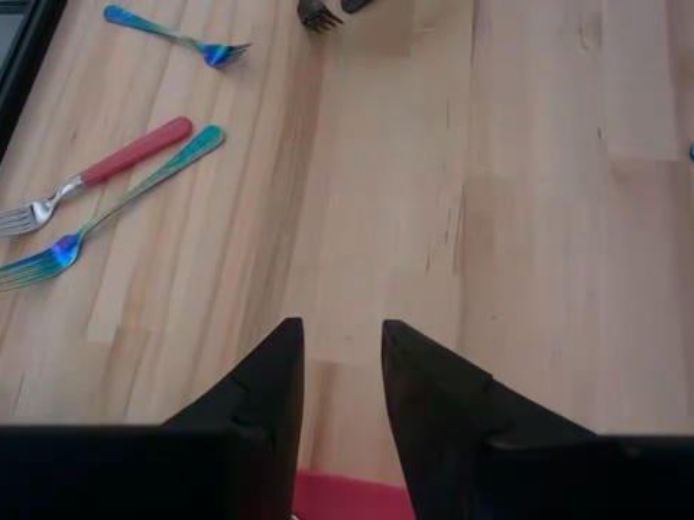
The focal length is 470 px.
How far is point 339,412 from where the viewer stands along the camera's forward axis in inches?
11.23

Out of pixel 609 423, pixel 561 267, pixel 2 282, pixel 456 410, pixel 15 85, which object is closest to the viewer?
pixel 456 410

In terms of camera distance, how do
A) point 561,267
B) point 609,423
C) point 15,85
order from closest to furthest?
point 609,423
point 561,267
point 15,85

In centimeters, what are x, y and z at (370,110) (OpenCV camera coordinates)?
(1.7, -11.4, 35.9)

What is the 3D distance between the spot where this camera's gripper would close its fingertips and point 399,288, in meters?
0.202

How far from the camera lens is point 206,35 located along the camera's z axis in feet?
1.330

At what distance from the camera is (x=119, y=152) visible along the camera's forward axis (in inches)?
14.32

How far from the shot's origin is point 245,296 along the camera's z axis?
12.48 inches

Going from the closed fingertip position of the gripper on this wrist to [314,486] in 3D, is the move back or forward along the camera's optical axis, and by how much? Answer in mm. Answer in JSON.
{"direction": "forward", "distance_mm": 162}

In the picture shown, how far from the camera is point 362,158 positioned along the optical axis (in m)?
0.345

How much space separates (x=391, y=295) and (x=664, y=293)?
161mm

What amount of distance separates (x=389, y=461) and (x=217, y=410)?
23.7 centimetres

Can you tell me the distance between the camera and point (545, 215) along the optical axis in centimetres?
31.6

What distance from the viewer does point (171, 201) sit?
0.350 m

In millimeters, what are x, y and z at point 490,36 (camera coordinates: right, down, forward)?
(110, -173, 371)

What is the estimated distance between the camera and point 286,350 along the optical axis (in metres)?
0.086

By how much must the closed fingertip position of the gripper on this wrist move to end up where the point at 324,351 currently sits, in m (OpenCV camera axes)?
(-0.016, 0.039, 0.189)

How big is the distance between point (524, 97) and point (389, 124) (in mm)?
98

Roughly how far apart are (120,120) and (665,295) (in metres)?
0.416

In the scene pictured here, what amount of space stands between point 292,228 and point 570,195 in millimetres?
187

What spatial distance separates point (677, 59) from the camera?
34.7cm

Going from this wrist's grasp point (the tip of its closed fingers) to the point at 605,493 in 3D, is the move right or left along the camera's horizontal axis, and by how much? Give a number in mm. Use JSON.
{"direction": "right", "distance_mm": 21}

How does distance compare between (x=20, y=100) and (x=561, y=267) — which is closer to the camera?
(x=561, y=267)

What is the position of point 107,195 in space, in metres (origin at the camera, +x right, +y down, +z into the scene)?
(-0.190, -0.051, 0.358)

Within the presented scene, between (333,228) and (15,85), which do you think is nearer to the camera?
(333,228)

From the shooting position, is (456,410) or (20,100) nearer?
(456,410)
